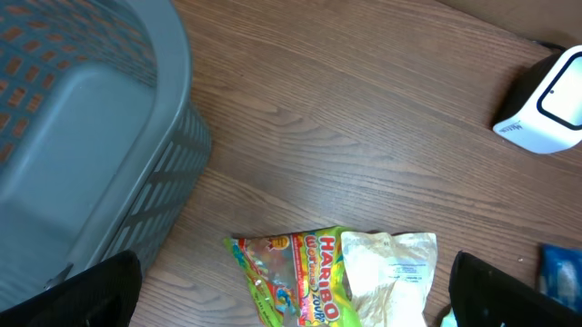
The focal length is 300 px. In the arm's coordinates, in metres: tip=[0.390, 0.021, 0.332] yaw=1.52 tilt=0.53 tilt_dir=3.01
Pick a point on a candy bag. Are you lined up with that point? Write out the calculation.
Candy bag: pixel (292, 263)
Going straight down, the gripper lands at: (279, 205)
Error right in the picture ≈ 0.018 m
Error up in the picture ≈ -0.075 m
Picture right, in the arm's axes = (cos(yaw), sin(yaw)) = (cos(1.52), sin(1.52)) = (0.051, 0.999)
Picture up, in the arm's axes = (-sin(yaw), cos(yaw)) = (-0.999, 0.051)
Move = error right × picture right + error up × picture up = 0.018 × (0.051, 0.999) + (-0.075) × (-0.999, 0.051) = (0.076, 0.014) m
Target = tip + move = (0.390, 0.021) + (0.076, 0.014) = (0.466, 0.035) m
Distance to move = √(0.076² + 0.014²) = 0.077 m
Lined up (within 0.02 m)? 0.077 ≥ 0.02, so no
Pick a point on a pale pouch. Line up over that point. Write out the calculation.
Pale pouch: pixel (391, 262)
Going straight down, the gripper lands at: (279, 205)
Error right in the picture ≈ 0.146 m
Error up in the picture ≈ -0.069 m
Picture right, in the arm's axes = (cos(yaw), sin(yaw)) = (cos(1.52), sin(1.52)) = (0.051, 0.999)
Picture up, in the arm's axes = (-sin(yaw), cos(yaw)) = (-0.999, 0.051)
Move = error right × picture right + error up × picture up = 0.146 × (0.051, 0.999) + (-0.069) × (-0.999, 0.051) = (0.076, 0.142) m
Target = tip + move = (0.390, 0.021) + (0.076, 0.142) = (0.466, 0.163) m
Distance to move = √(0.076² + 0.142²) = 0.161 m
Already lined up (within 0.02 m)? 0.161 ≥ 0.02, so no
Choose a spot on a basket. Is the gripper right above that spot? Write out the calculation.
Basket: pixel (105, 136)
Going straight down, the gripper lands at: (279, 205)
Error right in the picture ≈ -0.253 m
Error up in the picture ≈ 0.095 m
Picture right, in the arm's axes = (cos(yaw), sin(yaw)) = (cos(1.52), sin(1.52)) = (0.051, 0.999)
Picture up, in the arm's axes = (-sin(yaw), cos(yaw)) = (-0.999, 0.051)
Move = error right × picture right + error up × picture up = -0.253 × (0.051, 0.999) + 0.095 × (-0.999, 0.051) = (-0.108, -0.248) m
Target = tip + move = (0.390, 0.021) + (-0.108, -0.248) = (0.282, -0.227) m
Distance to move = √((-0.108)² + (-0.248)²) = 0.270 m
Lined up (within 0.02 m)? 0.270 ≥ 0.02, so no
